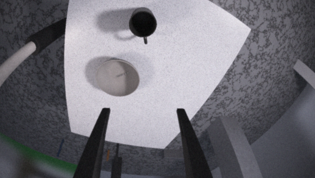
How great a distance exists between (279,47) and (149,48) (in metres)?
2.182

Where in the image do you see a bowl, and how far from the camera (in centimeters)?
(115, 82), 56.4 centimeters

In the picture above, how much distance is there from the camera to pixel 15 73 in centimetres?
126.2

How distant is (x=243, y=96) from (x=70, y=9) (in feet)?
7.940

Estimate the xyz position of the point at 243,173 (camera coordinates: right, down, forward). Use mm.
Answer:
(1195, 1158, 1394)

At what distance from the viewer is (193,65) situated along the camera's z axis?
0.557 meters

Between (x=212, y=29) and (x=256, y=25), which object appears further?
(x=256, y=25)

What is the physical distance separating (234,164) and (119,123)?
71.34 inches

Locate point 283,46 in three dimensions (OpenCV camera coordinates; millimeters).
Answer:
(1976, -602, 1441)

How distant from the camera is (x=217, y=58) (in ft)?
1.786

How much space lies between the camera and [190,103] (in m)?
0.703

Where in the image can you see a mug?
(142, 23)

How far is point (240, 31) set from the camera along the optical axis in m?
0.470

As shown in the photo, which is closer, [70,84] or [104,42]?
[104,42]

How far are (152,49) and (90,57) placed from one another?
0.244m

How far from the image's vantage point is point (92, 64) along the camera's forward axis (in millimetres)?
504

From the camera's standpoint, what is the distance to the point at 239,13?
1.147 m

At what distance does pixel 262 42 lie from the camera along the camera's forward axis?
138.8 centimetres

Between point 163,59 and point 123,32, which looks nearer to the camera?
point 123,32
